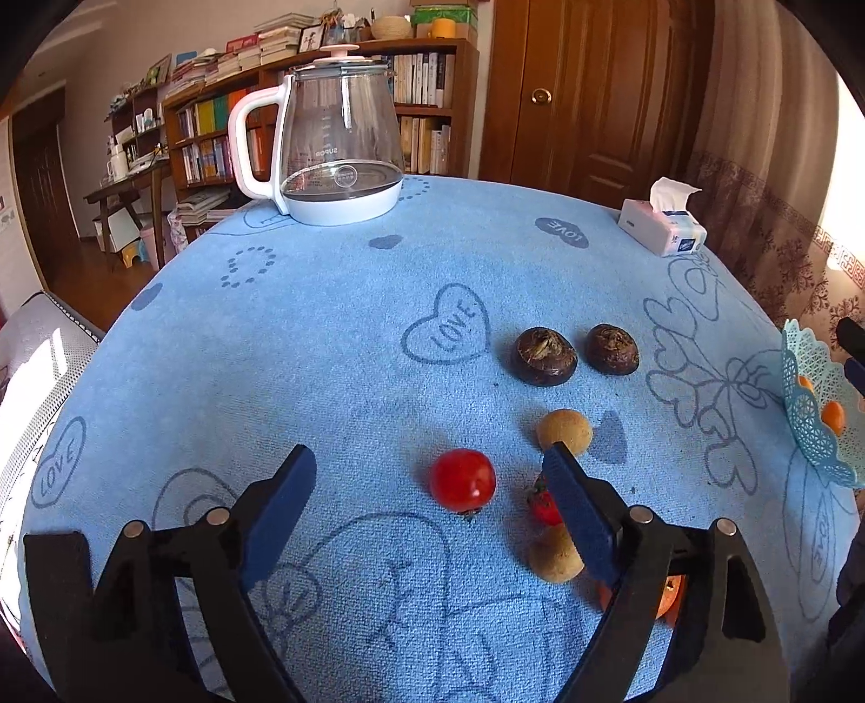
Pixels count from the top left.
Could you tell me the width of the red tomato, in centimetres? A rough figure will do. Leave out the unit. 3
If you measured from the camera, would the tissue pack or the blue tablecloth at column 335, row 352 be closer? blue tablecloth
